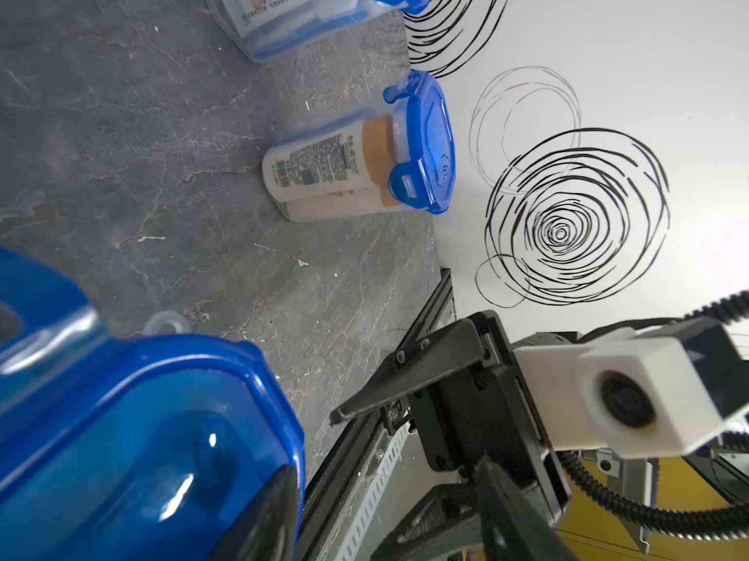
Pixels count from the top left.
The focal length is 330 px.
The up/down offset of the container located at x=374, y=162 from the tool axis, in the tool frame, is 61 mm up.
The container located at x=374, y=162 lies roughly 185 mm from the fingertips.
